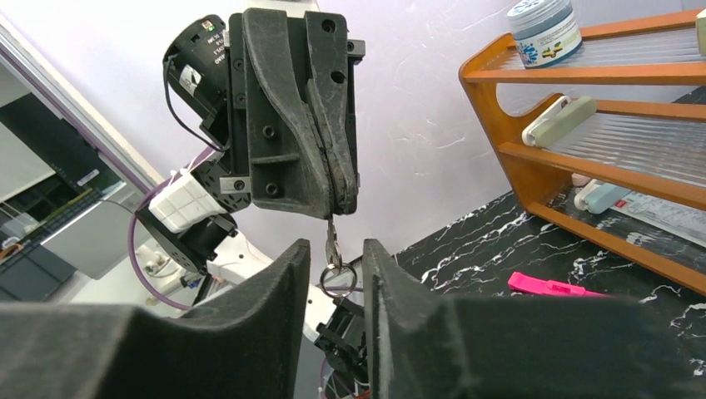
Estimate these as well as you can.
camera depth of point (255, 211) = 31.4 in
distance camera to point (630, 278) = 18.6 in
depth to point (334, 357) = 20.2 in
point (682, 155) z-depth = 15.5 in
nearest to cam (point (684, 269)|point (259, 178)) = Point (259, 178)
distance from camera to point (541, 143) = 20.8 in
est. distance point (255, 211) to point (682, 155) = 28.0 in
